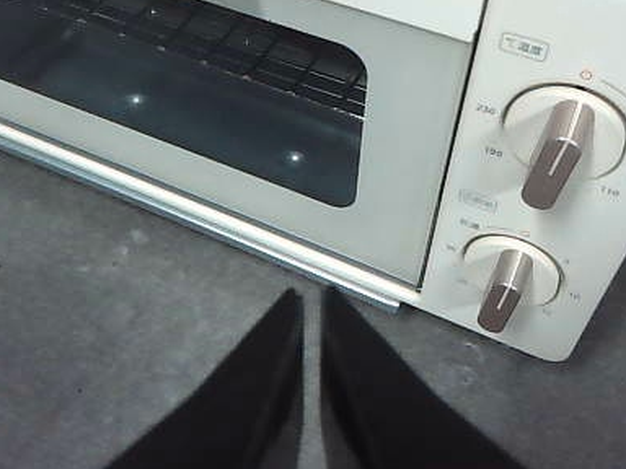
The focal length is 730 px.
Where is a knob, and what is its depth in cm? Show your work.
Position in the image: (564, 132)
Edges: (518, 154), (625, 127)
Apparent size = √((625 − 518)² + (154 − 127)²) = 110 px
Real size ≈ 3.3 cm
Depth = focal length × real size / apparent size = 730 × 3.3 / 110 = 21.9 cm
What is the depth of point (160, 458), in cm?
7.3
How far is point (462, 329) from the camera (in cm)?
34.7
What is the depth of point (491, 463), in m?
0.071
